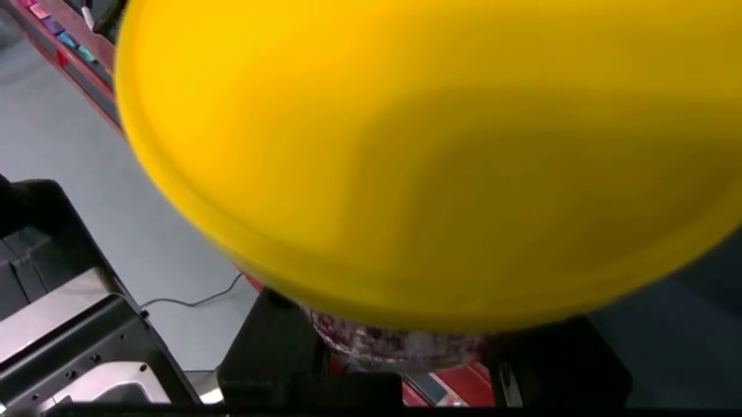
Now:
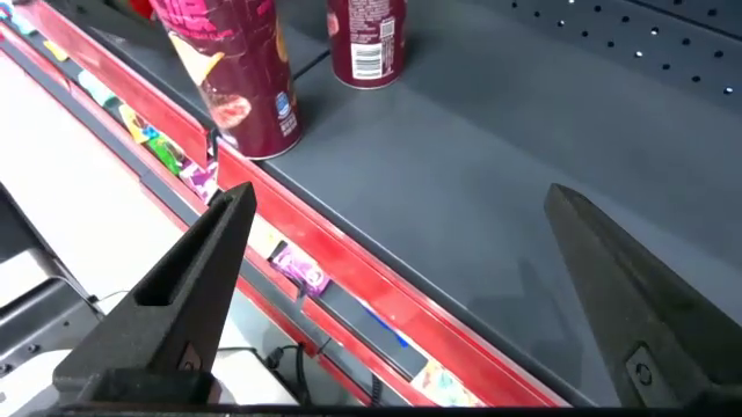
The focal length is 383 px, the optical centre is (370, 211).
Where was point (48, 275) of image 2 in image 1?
[108, 292]
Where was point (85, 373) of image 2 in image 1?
on the gripper
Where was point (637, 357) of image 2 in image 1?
on the gripper
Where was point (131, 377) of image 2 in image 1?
on the gripper
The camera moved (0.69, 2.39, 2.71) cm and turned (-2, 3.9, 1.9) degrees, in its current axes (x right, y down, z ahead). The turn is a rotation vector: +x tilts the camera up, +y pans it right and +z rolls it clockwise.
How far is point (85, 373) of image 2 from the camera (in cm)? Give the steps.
In image 1: it moves with the camera, so can't triangulate
Depth by eye ≈ 6.3 cm
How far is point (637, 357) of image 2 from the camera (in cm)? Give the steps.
In image 1: it moves with the camera, so can't triangulate
Depth by eye ≈ 8.1 cm
